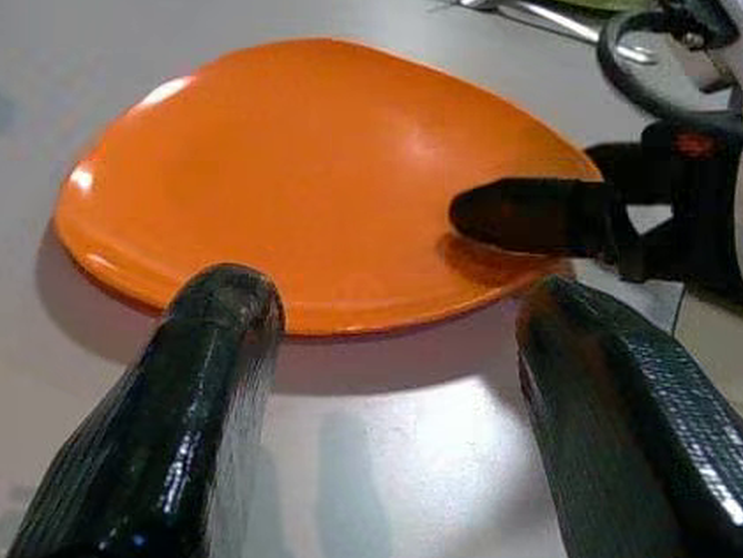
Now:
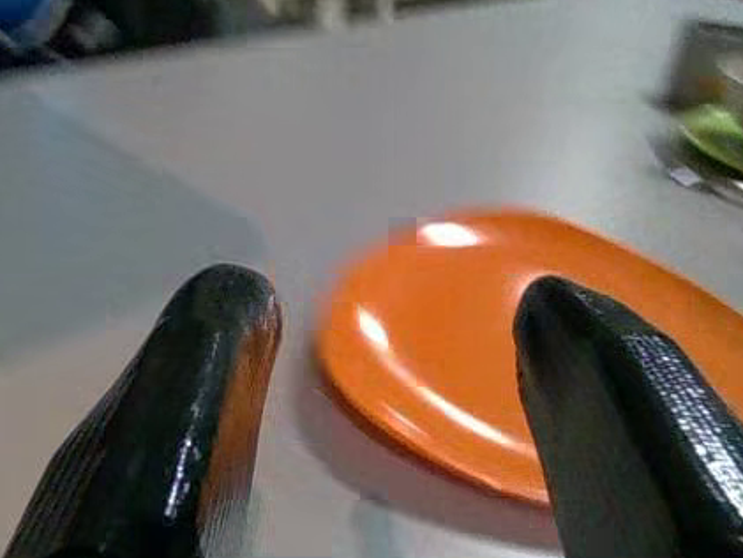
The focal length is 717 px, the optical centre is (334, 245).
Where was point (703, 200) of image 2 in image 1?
[488, 19]
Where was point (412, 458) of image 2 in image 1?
hidden
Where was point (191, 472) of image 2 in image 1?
on the gripper
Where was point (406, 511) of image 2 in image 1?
hidden
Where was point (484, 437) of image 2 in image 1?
hidden
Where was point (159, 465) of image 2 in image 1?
on the gripper
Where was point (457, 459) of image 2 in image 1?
hidden
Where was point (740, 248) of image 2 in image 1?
[522, 62]
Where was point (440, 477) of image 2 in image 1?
hidden
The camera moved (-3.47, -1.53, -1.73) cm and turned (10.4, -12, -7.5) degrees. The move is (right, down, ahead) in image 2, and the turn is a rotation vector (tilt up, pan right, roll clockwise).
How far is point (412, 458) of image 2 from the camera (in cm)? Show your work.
In image 1: hidden, so can't triangulate
Depth ~ 26.7 cm
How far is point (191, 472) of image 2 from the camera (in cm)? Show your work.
In image 1: it moves with the camera, so can't triangulate
Depth ~ 6.2 cm
